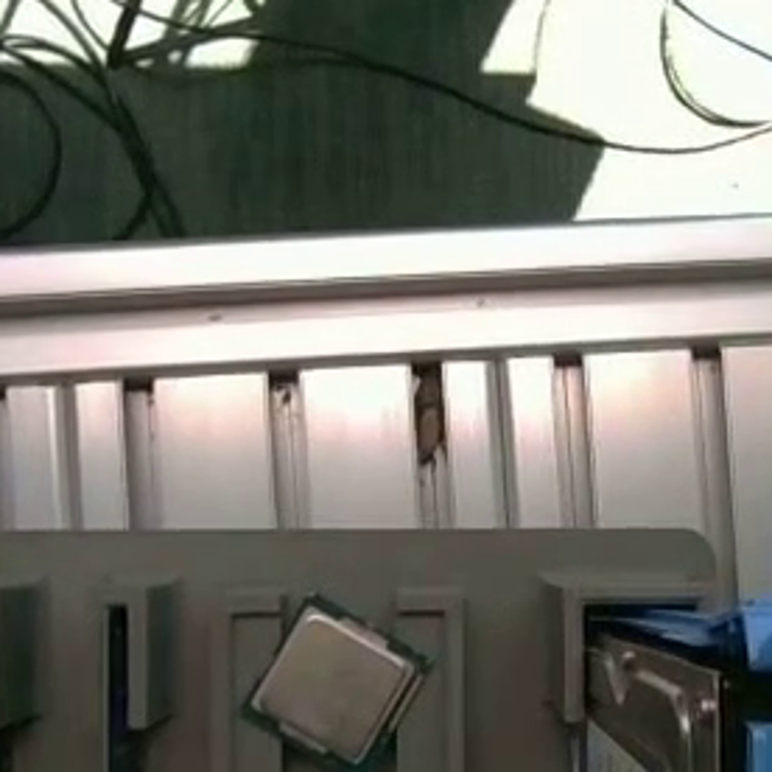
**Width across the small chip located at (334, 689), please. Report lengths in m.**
0.035 m

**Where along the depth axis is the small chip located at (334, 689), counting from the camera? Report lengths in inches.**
11.3 in

